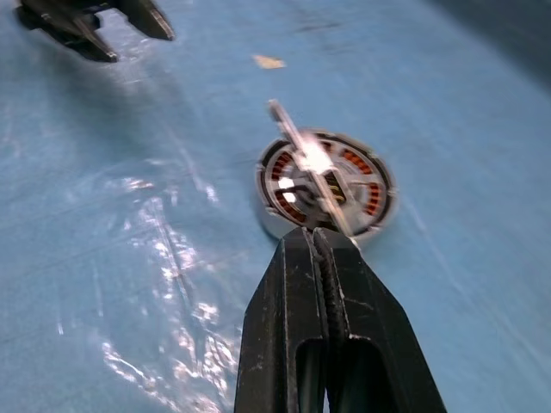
Which is closer to where the photo was taken from, the spot at (x=145, y=259) or the spot at (x=306, y=274)?
Answer: The spot at (x=306, y=274).
Which is closer to where the photo was taken from, the spot at (x=417, y=241) or the spot at (x=342, y=18)?
Answer: The spot at (x=417, y=241).
Which is closer to where the photo was taken from, the spot at (x=51, y=258) or the spot at (x=157, y=106)?
Answer: The spot at (x=51, y=258).
In the actual world, the spot at (x=51, y=258) is how far from the spot at (x=306, y=274)?
Answer: 19.7 cm.
What distance separates the spot at (x=78, y=301) from the camera?
Answer: 19.6 cm.
